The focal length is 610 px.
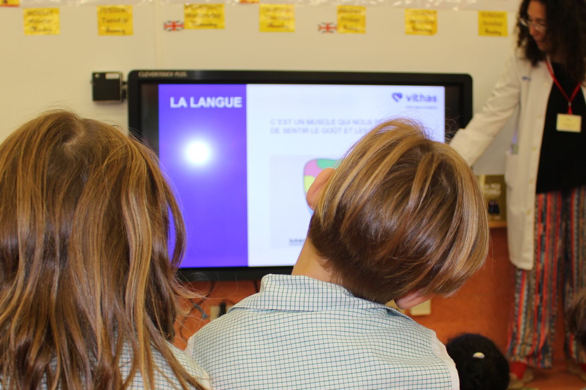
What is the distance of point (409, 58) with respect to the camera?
8.43ft

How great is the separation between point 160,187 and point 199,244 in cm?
148

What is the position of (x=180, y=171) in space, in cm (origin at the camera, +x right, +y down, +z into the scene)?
(-41, -8, 225)

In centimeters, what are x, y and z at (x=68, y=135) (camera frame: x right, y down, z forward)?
(-27, -7, 76)

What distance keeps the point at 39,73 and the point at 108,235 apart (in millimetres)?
1983

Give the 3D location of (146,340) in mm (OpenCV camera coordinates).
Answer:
(-162, 163, 678)

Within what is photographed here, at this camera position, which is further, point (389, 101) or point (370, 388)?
point (389, 101)

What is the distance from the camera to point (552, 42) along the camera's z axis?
229cm

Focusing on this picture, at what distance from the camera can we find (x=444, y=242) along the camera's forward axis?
75 centimetres

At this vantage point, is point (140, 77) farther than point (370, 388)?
Yes

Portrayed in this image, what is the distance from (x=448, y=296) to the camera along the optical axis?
2.57 feet

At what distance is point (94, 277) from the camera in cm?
68

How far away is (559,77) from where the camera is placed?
2349 mm

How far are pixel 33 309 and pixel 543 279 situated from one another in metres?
2.16

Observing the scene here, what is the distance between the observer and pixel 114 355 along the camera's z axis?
66 centimetres

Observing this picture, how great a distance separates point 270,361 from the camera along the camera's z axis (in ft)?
2.37

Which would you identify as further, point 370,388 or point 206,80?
point 206,80

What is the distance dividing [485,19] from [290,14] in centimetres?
83

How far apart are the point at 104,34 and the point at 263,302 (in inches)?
78.4

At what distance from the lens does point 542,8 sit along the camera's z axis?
90.3 inches

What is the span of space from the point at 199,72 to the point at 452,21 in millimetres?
1088
